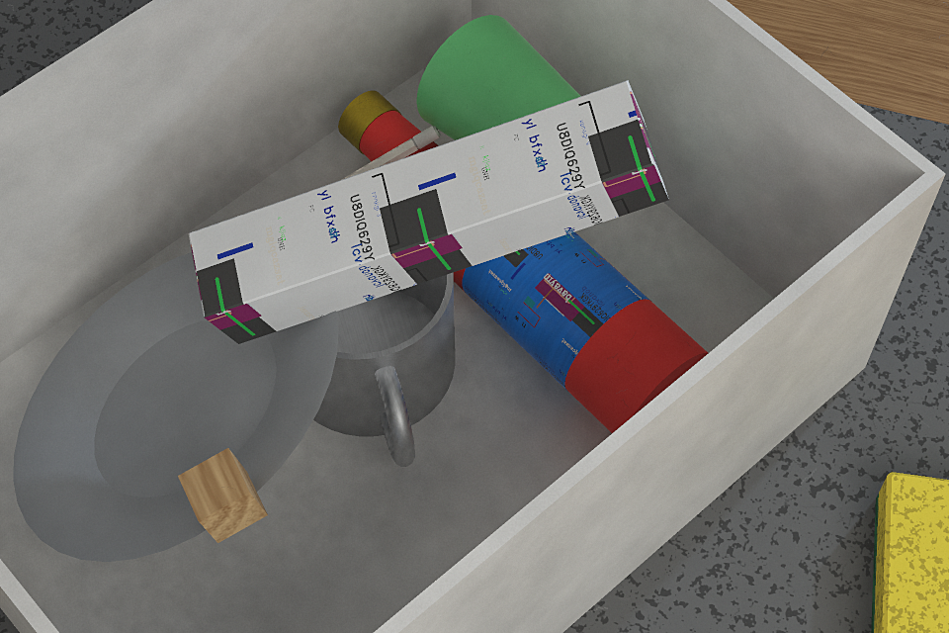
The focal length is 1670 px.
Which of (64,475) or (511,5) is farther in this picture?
(511,5)

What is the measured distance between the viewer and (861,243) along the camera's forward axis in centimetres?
68.8

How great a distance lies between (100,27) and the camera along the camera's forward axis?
3.169 feet

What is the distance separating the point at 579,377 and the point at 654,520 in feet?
0.266

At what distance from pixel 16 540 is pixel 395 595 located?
0.605 feet

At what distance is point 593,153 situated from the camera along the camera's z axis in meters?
0.692

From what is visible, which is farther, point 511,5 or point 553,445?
point 511,5

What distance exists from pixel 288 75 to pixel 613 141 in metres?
0.231

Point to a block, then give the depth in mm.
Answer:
[222, 496], 673 mm

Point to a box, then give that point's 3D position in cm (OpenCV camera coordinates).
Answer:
[428,215], at (-1.9, -4.3, 70.3)

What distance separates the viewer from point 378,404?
80.1 cm

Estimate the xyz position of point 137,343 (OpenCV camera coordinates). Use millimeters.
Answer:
(-161, 13, 802)

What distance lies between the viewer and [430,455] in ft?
2.703

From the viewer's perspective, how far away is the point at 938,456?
827 millimetres

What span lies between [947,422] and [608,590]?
19.5cm

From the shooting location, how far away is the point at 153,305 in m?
0.807

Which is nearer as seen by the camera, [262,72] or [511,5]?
[262,72]

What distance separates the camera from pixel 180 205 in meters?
0.868

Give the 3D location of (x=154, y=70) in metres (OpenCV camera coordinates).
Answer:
(-0.149, -0.114, 0.779)
